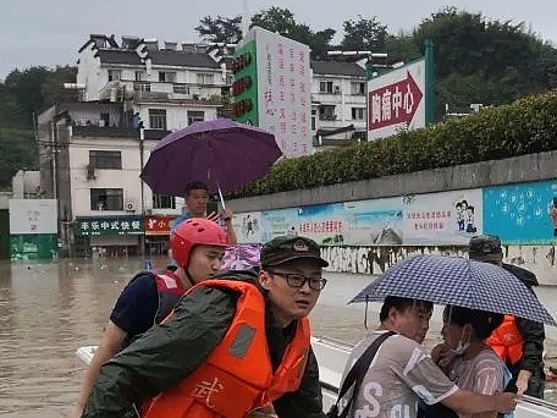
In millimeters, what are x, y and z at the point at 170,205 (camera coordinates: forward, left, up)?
(48709, 6069, 136)

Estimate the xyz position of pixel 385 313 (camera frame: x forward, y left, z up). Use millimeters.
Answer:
(3741, -477, -465)

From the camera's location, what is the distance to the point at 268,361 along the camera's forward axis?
9.03 ft

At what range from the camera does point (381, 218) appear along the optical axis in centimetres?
1435

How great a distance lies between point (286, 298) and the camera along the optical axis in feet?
9.15

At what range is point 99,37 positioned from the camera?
65739 millimetres

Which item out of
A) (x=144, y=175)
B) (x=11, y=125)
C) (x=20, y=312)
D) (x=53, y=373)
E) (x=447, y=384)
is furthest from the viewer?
(x=11, y=125)

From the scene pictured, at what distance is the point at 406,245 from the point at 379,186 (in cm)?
125

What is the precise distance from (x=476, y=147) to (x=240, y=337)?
9804mm

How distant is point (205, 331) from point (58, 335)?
11.2m

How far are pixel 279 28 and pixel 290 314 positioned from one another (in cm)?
7710

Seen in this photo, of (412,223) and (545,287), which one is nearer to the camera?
(545,287)

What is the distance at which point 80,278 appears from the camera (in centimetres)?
2862

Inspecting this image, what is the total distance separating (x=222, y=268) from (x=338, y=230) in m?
11.8

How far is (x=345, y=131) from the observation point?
52.7 m

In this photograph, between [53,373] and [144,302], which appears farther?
[53,373]

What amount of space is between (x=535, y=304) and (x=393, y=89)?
1196cm

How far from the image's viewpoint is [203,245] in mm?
3806

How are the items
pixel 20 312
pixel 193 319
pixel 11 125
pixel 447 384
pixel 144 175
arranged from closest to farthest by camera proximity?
pixel 193 319, pixel 447 384, pixel 144 175, pixel 20 312, pixel 11 125

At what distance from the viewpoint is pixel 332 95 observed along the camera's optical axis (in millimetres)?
62717

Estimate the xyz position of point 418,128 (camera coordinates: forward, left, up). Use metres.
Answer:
(13.87, -2.29, 1.30)

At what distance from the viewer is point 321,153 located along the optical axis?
17.1m
